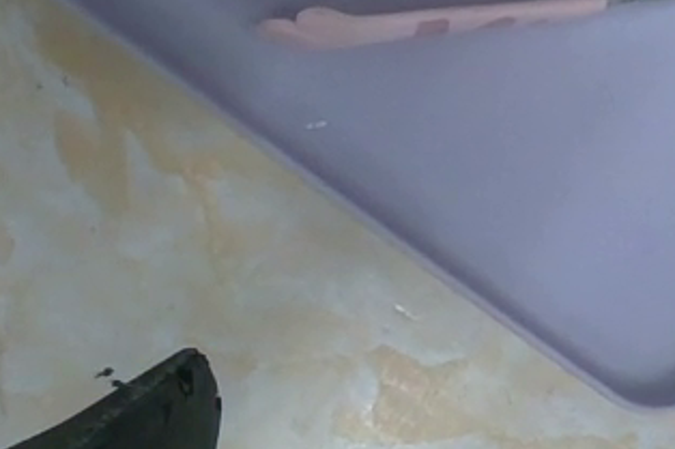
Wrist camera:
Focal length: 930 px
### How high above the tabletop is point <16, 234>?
0.0cm

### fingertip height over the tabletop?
11.9cm

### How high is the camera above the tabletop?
25.2cm

